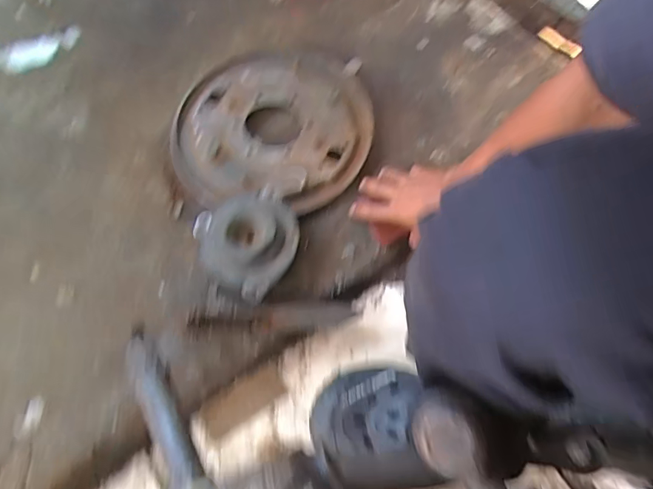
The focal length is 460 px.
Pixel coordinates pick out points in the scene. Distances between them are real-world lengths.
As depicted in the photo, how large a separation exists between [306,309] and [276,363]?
0.295 ft

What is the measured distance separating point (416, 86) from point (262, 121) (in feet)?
0.834

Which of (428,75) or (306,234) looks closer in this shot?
(306,234)

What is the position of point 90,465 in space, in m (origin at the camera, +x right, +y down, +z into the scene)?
(-0.278, 0.261, 0.544)

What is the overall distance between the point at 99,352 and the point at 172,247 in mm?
165

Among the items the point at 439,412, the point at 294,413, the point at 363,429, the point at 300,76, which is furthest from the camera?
the point at 300,76

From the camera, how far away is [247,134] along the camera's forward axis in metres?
0.703

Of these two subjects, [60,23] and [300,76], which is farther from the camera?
[60,23]

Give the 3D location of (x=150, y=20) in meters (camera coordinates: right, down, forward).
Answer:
(-0.295, -0.376, 0.767)

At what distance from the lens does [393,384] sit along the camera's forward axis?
556mm

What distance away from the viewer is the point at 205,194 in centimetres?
66.7

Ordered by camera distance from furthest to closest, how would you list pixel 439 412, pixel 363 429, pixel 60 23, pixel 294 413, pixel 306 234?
pixel 60 23 → pixel 306 234 → pixel 294 413 → pixel 363 429 → pixel 439 412

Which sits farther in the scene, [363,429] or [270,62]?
[270,62]

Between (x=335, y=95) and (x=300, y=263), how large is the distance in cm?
26.3

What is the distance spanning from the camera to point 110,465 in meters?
0.557

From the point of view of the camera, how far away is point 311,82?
2.368ft

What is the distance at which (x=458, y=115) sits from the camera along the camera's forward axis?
0.726m

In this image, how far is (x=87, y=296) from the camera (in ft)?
2.051

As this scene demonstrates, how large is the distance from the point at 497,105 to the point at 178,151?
1.658ft

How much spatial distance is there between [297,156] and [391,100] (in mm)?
180

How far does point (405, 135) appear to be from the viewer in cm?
70.6

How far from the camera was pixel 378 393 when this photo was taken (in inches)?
21.54

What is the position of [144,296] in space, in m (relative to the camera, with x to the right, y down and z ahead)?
(-0.247, 0.071, 0.622)
